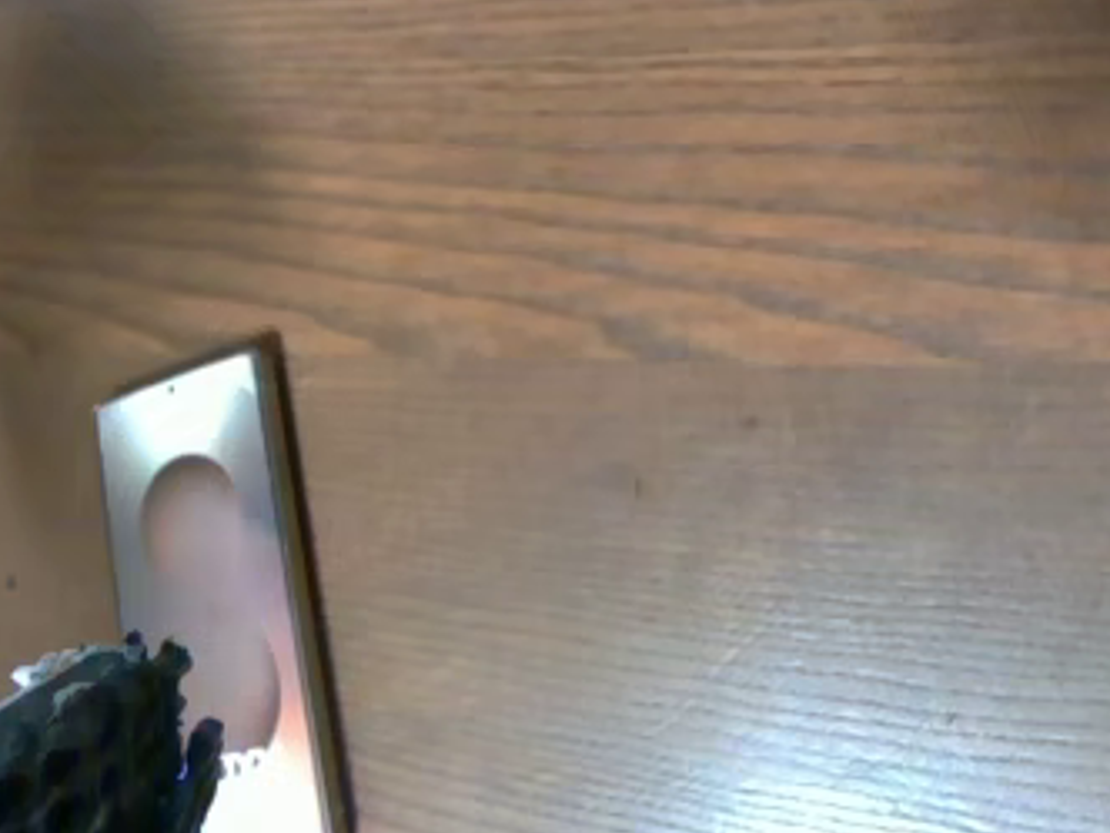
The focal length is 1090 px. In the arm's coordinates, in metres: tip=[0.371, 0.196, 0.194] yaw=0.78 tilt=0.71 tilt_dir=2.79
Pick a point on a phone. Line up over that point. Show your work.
Phone: at (202, 486)
Where the gripper would land: (954, 598)
Gap right in the image ≈ -0.243 m
Gap up in the image ≈ 0.031 m
Image right, in the arm's axes = (cos(yaw), sin(yaw)) = (cos(0.78), sin(0.78)) = (0.711, 0.703)
Image up, in the arm's axes = (-sin(yaw), cos(yaw)) = (-0.703, 0.711)
Move = gap right × image right + gap up × image up = -0.243 × (0.711, 0.703) + 0.031 × (-0.703, 0.711) = (-0.195, -0.149) m
New position = tip + move = (0.371, 0.196) + (-0.195, -0.149) = (0.176, 0.047) m
Distance to move = √((-0.195)² + (-0.149)²) = 0.245 m
Lined up before moving (within 0.02 m)? 0.245 ≥ 0.02, so no
